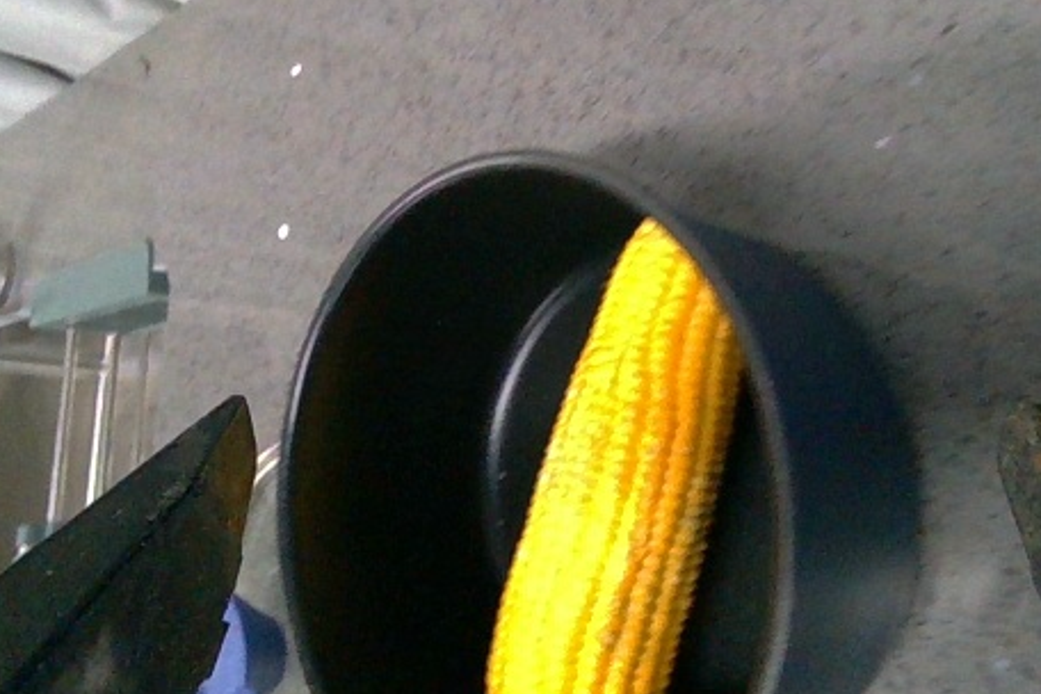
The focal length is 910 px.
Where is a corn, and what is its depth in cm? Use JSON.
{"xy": [610, 549], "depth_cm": 23.4}
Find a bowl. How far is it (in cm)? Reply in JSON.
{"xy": [448, 332], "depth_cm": 31.1}
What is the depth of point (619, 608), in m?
0.233
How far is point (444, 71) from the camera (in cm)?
40.2
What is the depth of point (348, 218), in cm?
43.4
